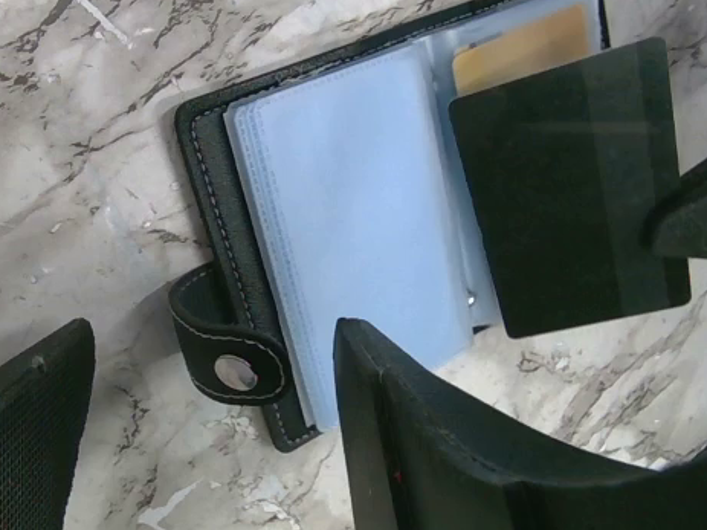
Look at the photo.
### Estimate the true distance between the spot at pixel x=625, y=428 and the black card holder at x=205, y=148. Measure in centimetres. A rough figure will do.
24

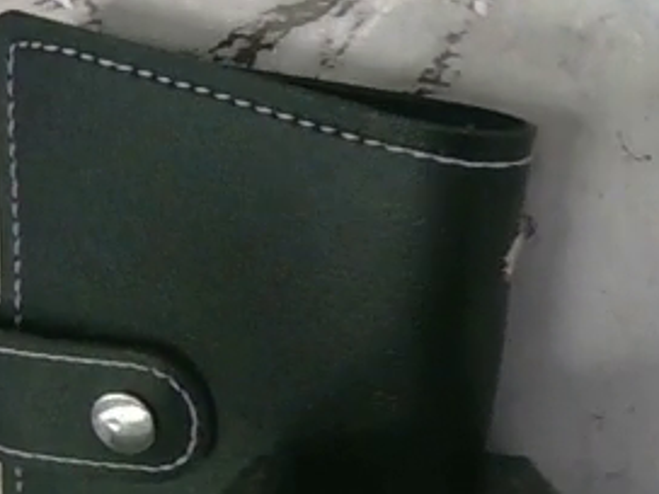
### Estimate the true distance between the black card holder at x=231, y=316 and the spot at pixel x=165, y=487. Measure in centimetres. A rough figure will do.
3

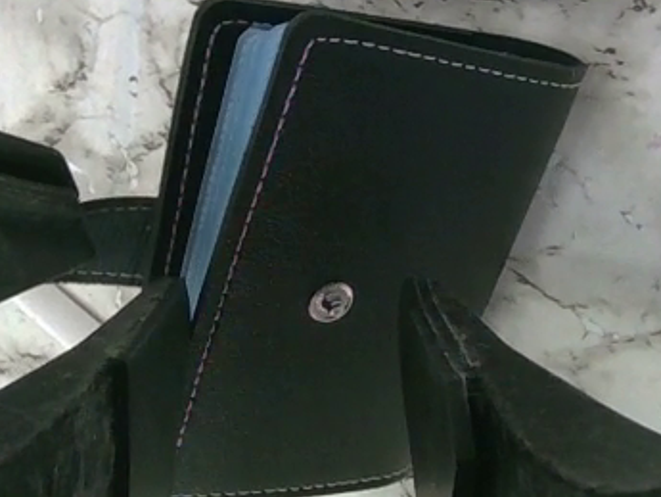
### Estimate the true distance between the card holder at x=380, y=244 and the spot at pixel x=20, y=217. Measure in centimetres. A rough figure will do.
6

